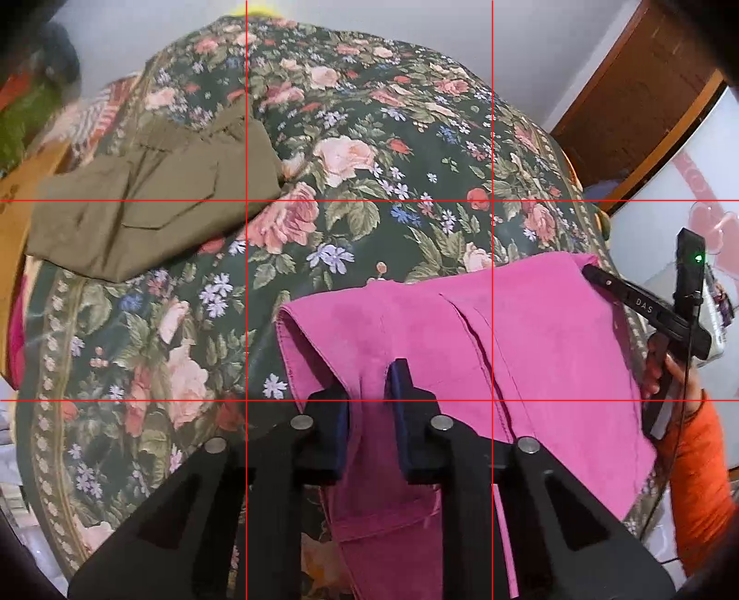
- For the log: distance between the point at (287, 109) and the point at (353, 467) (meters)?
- 0.348 metres.
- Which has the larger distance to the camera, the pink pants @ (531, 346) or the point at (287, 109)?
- The point at (287, 109).
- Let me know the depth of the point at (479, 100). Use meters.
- 0.325 metres.
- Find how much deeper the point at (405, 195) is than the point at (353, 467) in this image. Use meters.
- 0.116 metres.
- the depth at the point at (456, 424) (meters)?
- 0.075 metres.
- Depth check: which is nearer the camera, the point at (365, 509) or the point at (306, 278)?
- The point at (365, 509).
